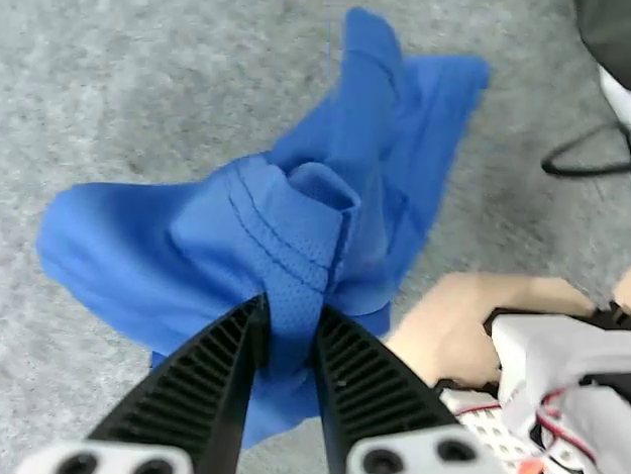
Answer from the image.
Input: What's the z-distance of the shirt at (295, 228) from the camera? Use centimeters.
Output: 12.6 cm.
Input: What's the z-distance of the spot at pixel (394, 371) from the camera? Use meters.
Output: 0.099 m.
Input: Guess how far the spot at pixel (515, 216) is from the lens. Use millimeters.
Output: 267 mm.
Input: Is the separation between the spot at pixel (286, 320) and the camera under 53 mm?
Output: No.
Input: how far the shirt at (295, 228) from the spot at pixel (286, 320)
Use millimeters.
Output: 25 mm.
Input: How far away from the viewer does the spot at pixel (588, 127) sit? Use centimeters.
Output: 26.3 cm.
